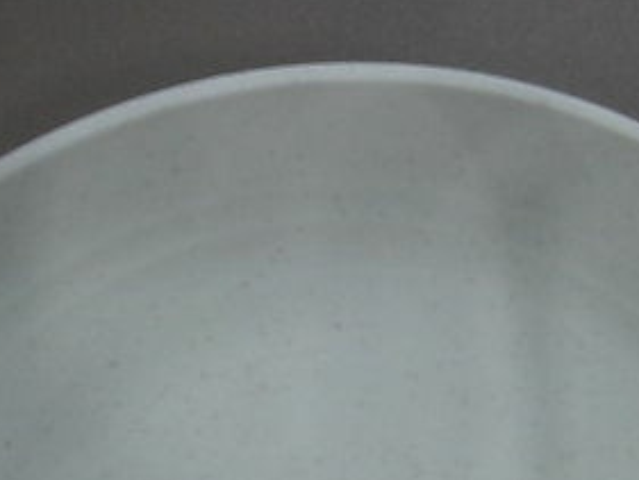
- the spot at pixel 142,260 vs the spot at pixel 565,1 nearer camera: the spot at pixel 142,260
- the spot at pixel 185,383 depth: 0.166m
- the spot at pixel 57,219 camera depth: 0.154m
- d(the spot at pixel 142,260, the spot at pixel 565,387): 0.071m
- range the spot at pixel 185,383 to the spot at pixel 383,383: 0.032m
